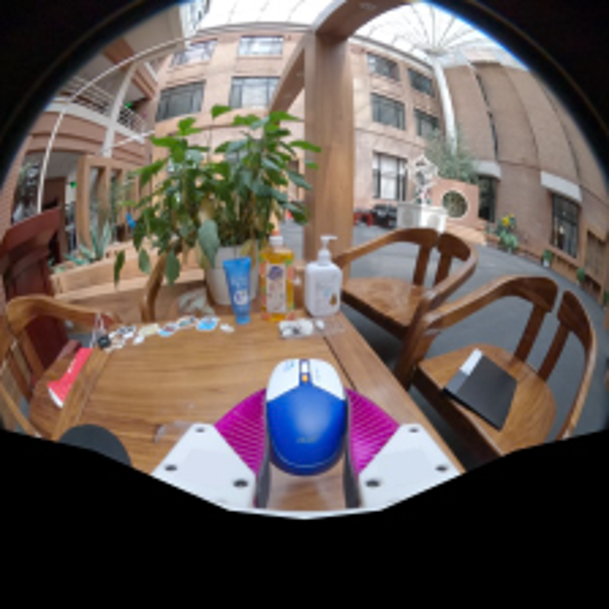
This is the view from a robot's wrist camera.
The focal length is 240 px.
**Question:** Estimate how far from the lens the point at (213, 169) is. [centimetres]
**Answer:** It's roughly 82.2 centimetres from the lens.

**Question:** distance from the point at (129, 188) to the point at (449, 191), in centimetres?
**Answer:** About 888.9 centimetres apart.

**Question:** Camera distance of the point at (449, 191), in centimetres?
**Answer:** It's roughly 517.4 centimetres from the lens.

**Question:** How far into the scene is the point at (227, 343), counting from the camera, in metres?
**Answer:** It's roughly 0.493 metres from the lens.

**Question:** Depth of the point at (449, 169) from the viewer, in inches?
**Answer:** About 223.3 inches from the camera.

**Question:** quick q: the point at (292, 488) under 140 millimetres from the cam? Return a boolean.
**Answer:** false

